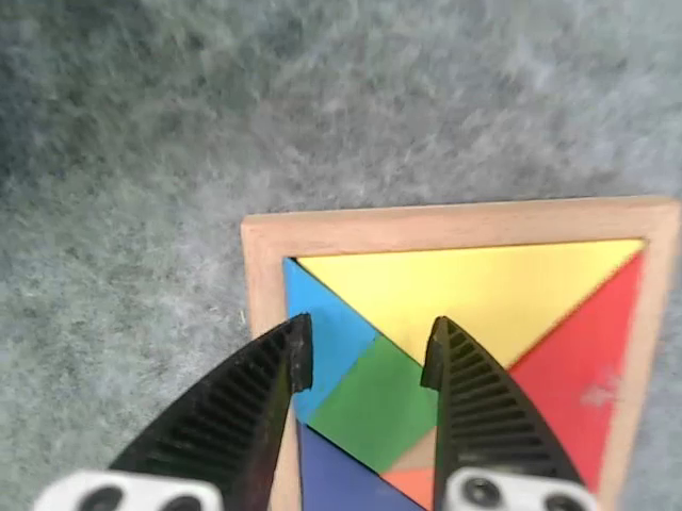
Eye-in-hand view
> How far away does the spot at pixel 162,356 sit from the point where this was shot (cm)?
13.9 cm
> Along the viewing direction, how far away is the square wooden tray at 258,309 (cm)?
13.2 cm
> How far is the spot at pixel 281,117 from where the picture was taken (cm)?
12.1 cm
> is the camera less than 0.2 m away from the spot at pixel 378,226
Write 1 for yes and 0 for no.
1
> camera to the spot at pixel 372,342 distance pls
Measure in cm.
13.9 cm
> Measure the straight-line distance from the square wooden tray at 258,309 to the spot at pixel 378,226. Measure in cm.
4.0 cm
